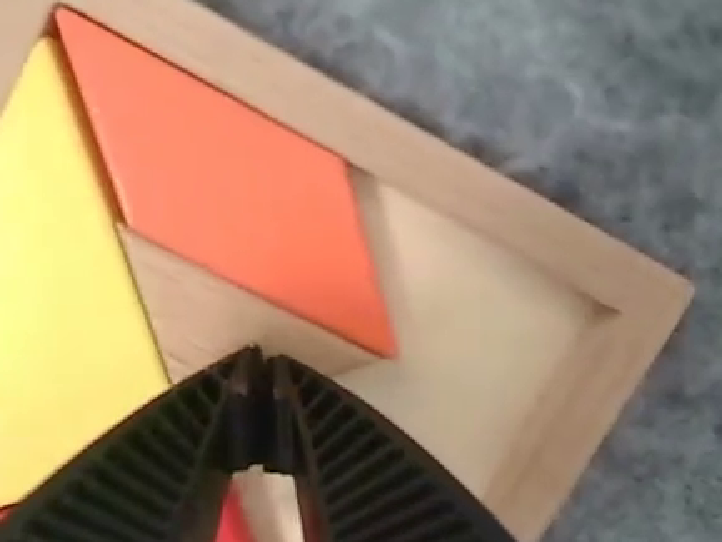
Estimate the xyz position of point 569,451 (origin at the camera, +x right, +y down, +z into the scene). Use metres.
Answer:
(0.037, 0.032, 0.143)

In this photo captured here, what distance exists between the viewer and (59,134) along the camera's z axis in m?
0.119

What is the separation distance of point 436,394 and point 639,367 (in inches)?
1.41

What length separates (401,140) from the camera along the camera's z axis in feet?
0.410

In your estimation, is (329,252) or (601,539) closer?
(329,252)

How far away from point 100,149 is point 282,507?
0.075m

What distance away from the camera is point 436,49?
132 mm

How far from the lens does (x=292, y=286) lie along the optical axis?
5.14 inches

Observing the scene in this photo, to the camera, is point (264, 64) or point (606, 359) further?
point (606, 359)

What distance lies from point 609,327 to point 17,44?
0.112 meters

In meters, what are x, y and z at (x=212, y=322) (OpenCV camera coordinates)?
(-0.026, 0.009, 0.130)

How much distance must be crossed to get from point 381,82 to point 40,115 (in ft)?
0.188

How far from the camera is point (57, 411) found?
130 millimetres

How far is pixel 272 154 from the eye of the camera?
0.124 metres

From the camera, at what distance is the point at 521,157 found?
0.138m

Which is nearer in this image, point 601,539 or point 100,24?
point 100,24

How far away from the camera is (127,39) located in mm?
118

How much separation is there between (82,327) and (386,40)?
0.236ft

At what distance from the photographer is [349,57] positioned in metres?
0.130

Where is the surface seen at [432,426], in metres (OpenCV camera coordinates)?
(0.013, 0.029, 0.145)

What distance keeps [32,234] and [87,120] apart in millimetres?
21
